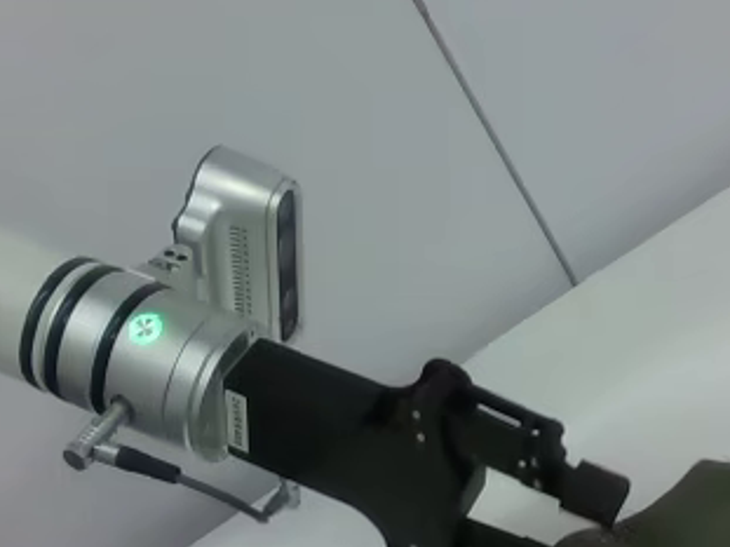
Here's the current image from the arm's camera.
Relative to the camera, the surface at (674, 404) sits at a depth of 62 cm.
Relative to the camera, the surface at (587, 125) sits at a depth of 86 cm.
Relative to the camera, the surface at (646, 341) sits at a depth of 70 cm.
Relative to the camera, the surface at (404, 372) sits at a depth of 85 cm.
